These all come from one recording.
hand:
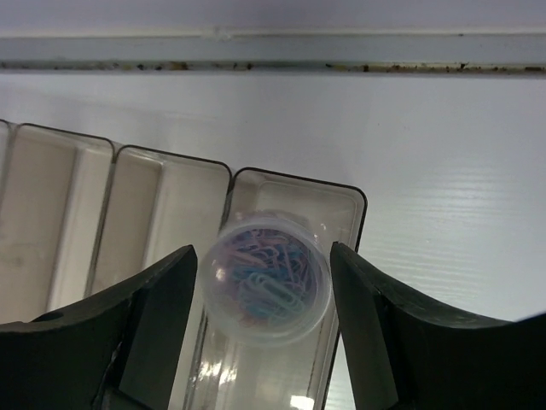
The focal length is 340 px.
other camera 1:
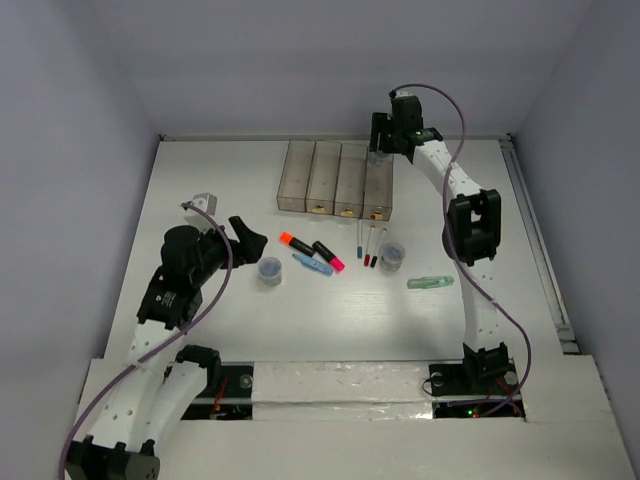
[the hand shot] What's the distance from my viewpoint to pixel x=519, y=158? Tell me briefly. 224 millimeters, roughly.
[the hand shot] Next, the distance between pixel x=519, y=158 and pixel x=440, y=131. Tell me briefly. It's about 54 millimeters.
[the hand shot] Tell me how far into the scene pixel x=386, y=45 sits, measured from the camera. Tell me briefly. Depth: 246 millimeters.
